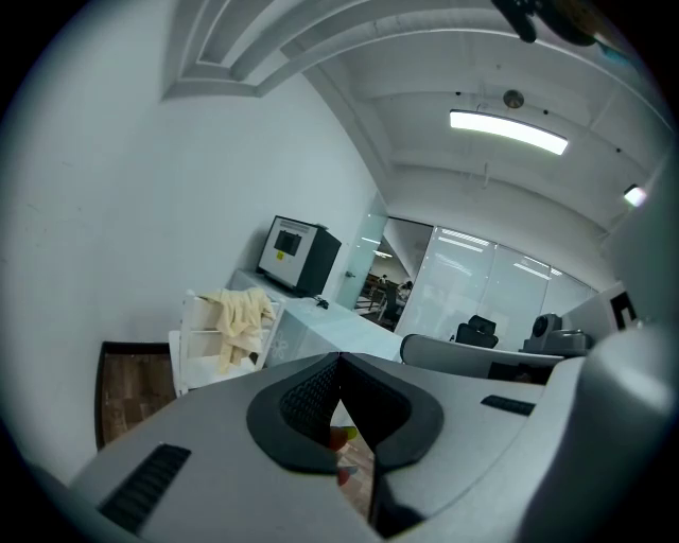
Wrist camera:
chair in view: Yep.
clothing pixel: (x=241, y=315)
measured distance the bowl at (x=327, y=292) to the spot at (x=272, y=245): Not in view.
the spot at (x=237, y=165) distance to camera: 34 inches.
